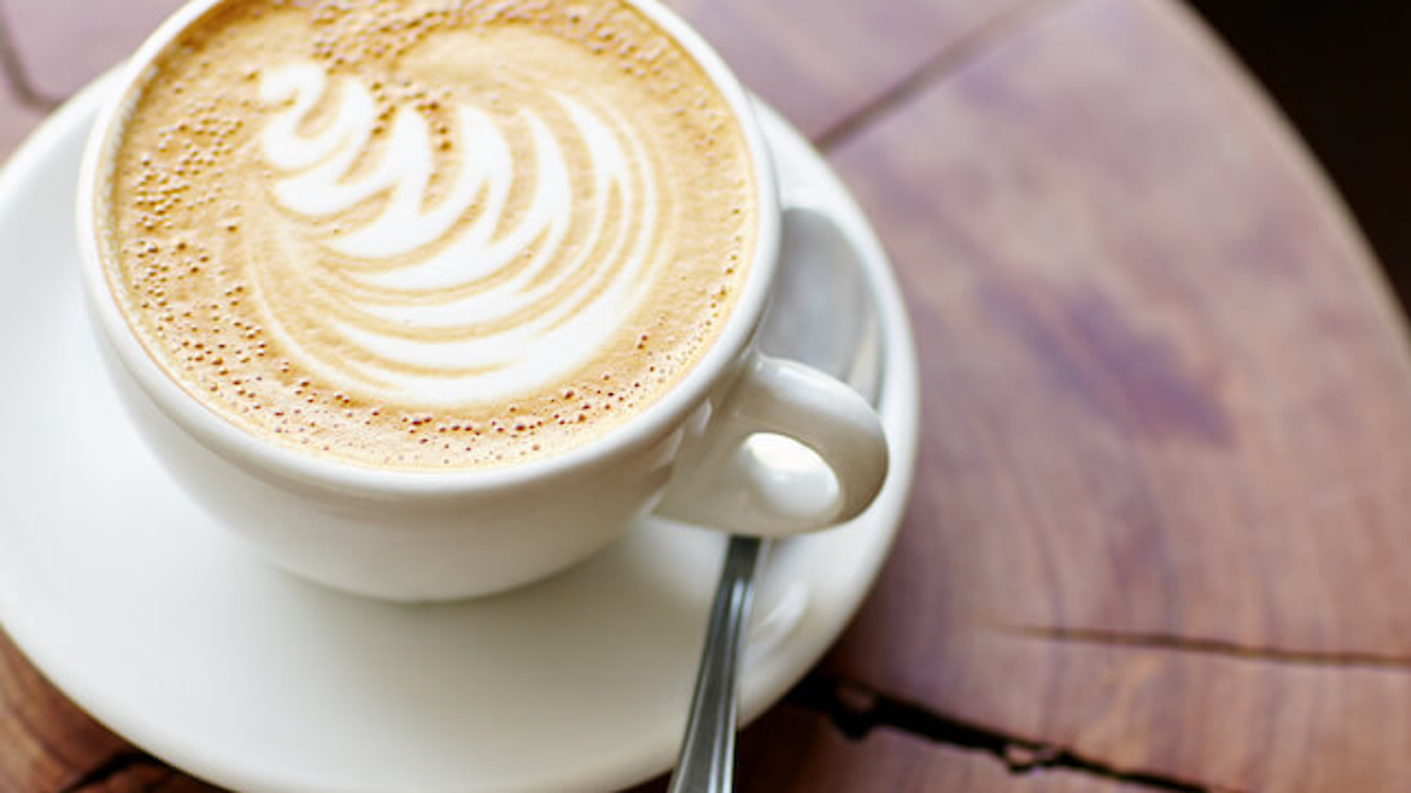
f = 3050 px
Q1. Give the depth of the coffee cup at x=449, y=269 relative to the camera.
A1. around 44.3 centimeters

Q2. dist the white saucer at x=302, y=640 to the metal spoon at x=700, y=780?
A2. around 6.4 centimeters

